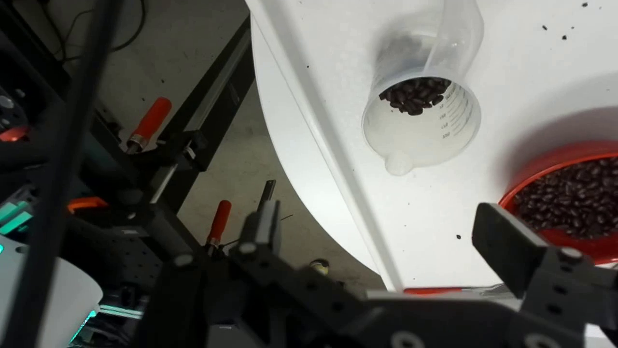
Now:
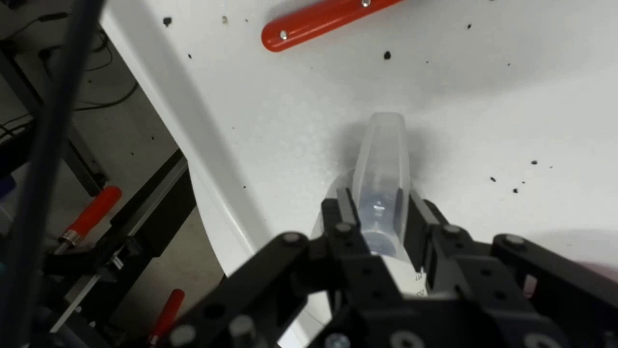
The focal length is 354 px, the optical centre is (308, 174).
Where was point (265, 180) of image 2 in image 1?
[328, 56]
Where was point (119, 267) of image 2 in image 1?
[193, 157]
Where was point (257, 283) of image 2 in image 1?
on the gripper
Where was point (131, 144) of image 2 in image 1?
[141, 89]
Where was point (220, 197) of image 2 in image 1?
[290, 72]
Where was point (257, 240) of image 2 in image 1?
[320, 118]
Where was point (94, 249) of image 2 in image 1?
[165, 145]
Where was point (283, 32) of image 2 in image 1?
out of view
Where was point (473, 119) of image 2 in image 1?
out of view
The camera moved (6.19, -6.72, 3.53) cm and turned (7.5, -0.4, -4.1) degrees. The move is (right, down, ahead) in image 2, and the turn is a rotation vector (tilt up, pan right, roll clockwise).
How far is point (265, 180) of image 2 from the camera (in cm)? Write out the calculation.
Same point in image 1: (328, 56)
Lens distortion: small
Corrected for the turn = (328, 56) rotated by (-7.5, 0.4, 4.1) degrees = (336, 107)
Parallax in y = 107 - 180 = -73 px
Pixels from centre = 107 - 174 = -67 px
Depth = (focal length * move down - pixels from centre * move ahead) / parallax = (354 * (-6.72) - (-67) * 3.53) / (-73) = (-2378.88 - (-236.51)) / (-73) = -2142.37 / (-73) = 29.3 cm
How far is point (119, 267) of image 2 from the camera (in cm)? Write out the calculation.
Same point in image 1: (193, 157)
Lens distortion: small
Corrected for the turn = (193, 157) rotated by (-7.5, 0.4, 4.1) degrees = (195, 195)
Parallax in x = 195 - 119 = 76 px
Pixels from centre = 195 - 308 = -113 px
Depth = (focal length * move right - pixels from centre * move ahead) / parallax = (354 * 6.19 - (-113) * 3.53) / 76 = (2191.26 - (-398.89)) / 76 = 2590.15 / 76 = 34.1 cm
